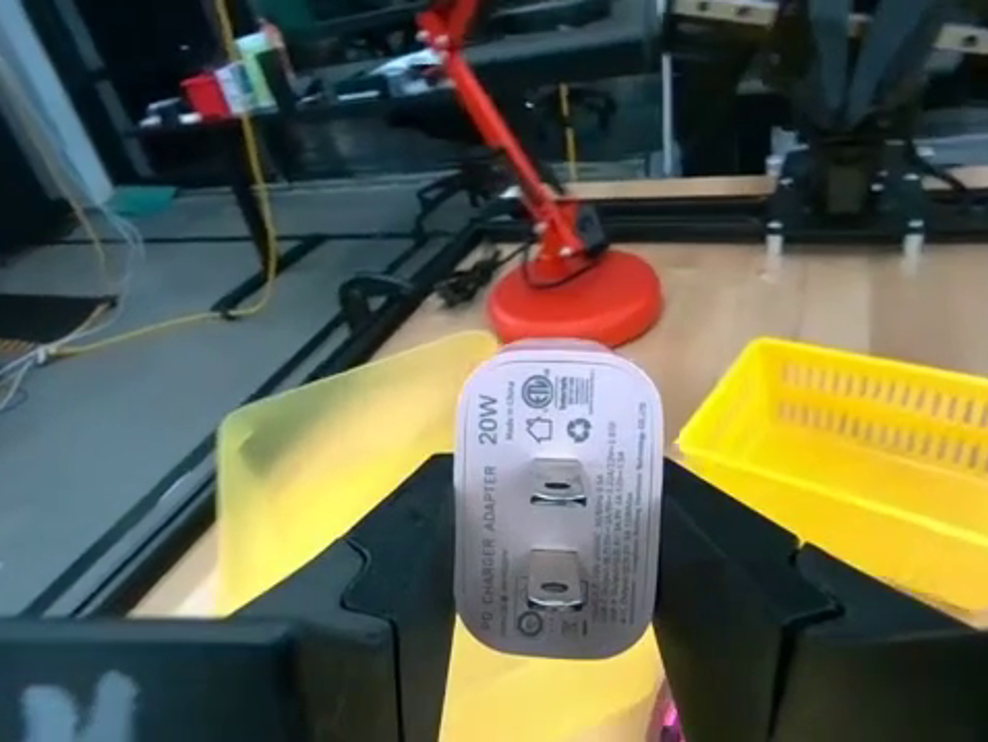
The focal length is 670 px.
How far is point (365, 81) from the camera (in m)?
2.091
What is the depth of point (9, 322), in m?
3.249
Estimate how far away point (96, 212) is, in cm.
422.8
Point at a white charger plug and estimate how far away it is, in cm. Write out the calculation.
Pixel: (558, 419)
Edge pixels: (552, 655), (561, 340)
Span in pixels = √((561 - 552)² + (655 - 340)²) = 315 px
True span ≈ 4.4 cm
Depth = focal length × true span / span in pixels = 670 × 4.4 / 315 = 9.4 cm
